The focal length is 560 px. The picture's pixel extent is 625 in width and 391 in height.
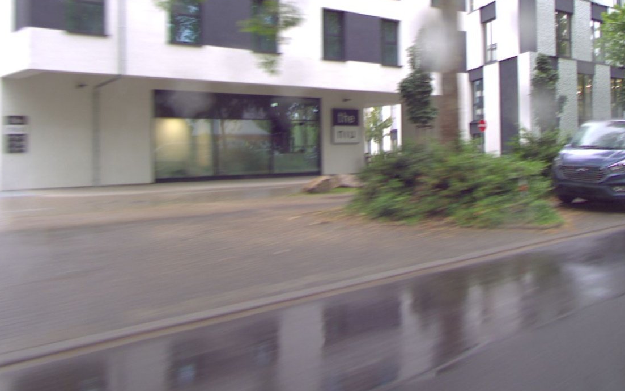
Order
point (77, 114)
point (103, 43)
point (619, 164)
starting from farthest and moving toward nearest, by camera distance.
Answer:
point (77, 114), point (103, 43), point (619, 164)

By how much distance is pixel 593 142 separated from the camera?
12263 millimetres

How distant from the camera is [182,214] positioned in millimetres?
11576

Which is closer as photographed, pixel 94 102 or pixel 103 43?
pixel 103 43

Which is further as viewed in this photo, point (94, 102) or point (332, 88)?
point (332, 88)

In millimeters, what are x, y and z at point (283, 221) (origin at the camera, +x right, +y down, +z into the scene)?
(-524, 448, 10389)

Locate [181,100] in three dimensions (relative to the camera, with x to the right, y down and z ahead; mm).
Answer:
(-5266, -3707, 22757)

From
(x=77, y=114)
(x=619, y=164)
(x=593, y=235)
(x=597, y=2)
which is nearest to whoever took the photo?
(x=593, y=235)

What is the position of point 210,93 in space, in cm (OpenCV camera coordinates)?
(-423, -407, 2336)

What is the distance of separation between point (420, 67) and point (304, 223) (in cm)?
1405

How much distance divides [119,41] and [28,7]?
272 centimetres

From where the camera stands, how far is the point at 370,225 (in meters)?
9.85

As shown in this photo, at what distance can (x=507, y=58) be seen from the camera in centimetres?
3287

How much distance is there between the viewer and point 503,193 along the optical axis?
10015 mm

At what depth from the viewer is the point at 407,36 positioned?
82.9 feet

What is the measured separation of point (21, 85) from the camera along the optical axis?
64.0 ft

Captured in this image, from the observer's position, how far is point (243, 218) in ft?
35.6

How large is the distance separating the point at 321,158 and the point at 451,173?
16377 mm

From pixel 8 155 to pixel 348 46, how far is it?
13.3 m

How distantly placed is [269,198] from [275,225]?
16.8 feet

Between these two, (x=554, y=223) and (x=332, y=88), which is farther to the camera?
(x=332, y=88)

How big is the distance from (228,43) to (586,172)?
13399 millimetres

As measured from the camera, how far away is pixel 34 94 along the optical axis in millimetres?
19759
